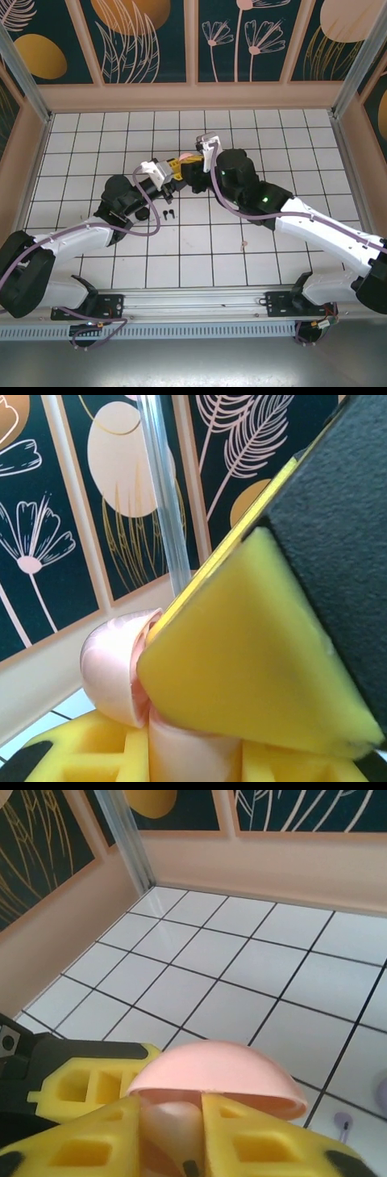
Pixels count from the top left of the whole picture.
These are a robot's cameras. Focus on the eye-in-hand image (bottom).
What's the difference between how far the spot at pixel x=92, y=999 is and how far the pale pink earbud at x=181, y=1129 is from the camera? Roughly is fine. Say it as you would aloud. fifty centimetres
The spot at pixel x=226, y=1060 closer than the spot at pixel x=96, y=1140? nope
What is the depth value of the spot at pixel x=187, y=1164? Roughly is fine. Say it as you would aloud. nine centimetres
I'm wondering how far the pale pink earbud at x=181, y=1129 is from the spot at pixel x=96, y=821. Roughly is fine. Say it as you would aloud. seventy-six centimetres
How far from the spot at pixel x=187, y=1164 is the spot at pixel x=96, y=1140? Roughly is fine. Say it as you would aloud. three centimetres
